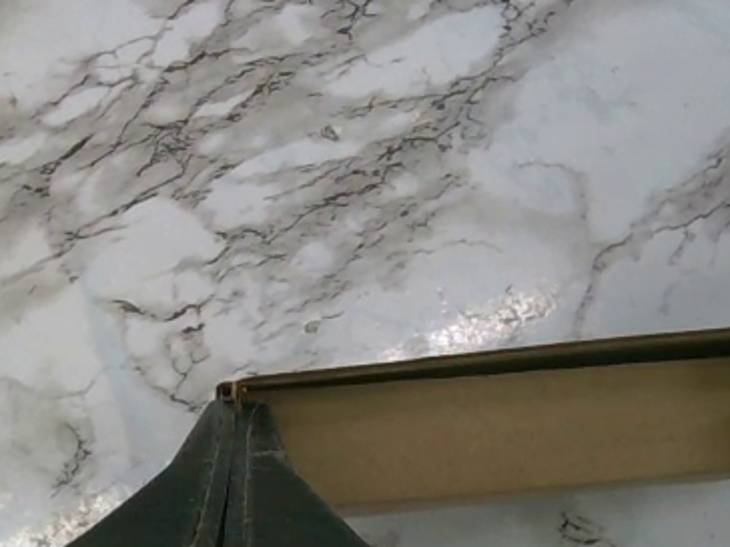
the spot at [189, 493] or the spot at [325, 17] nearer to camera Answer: the spot at [189, 493]
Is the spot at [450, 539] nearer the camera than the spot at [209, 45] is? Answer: yes
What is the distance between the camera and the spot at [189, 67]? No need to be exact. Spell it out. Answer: twenty-seven centimetres
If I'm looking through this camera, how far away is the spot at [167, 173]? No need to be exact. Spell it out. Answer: twenty-six centimetres
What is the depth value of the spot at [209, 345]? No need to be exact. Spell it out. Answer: twenty-four centimetres
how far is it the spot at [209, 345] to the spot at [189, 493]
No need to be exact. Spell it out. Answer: fifteen centimetres
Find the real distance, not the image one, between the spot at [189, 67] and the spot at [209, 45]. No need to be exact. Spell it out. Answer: one centimetre
